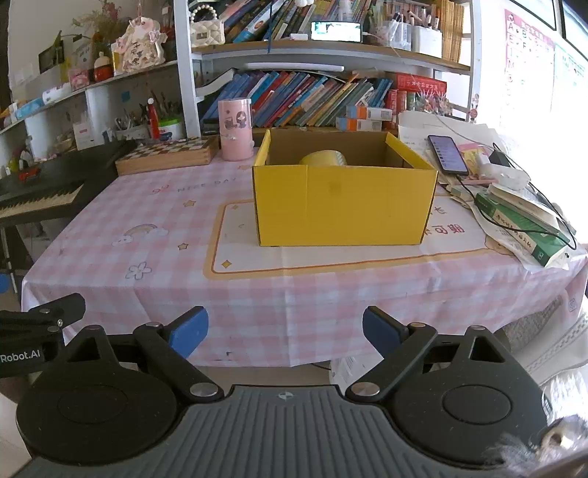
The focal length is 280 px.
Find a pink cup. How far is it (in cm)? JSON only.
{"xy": [235, 129], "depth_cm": 64.9}
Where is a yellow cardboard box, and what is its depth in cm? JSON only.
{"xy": [343, 204], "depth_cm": 34.2}
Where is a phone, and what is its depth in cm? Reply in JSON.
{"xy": [446, 154], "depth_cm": 58.1}
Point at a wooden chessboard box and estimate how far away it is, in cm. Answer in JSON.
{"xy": [165, 154], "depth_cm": 66.3}
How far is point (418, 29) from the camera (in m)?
0.573
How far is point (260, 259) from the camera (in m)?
0.366
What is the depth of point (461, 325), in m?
0.399
